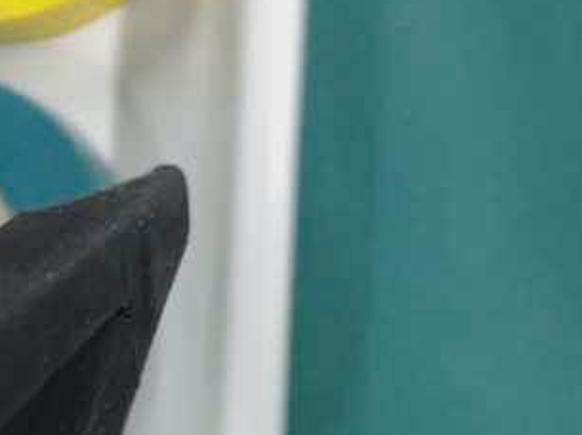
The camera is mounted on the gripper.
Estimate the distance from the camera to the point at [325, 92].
0.240 m

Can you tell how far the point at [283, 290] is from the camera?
0.199 m

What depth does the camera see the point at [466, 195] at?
0.237 m

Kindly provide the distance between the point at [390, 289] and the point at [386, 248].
0.008 m

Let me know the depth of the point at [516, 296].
0.234 m

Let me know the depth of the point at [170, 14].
0.245 m

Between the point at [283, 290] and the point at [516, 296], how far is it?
0.057 m

